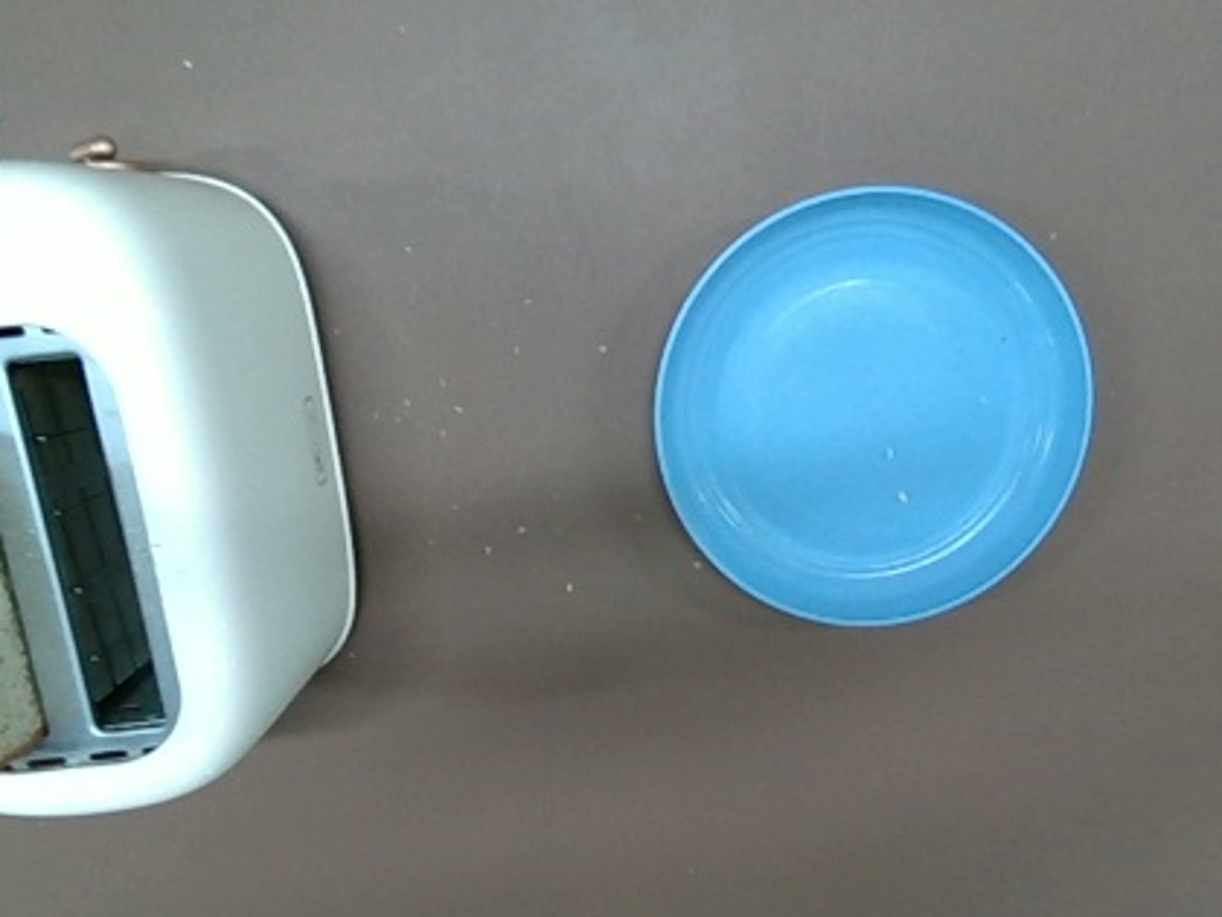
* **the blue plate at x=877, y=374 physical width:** 199 millimeters
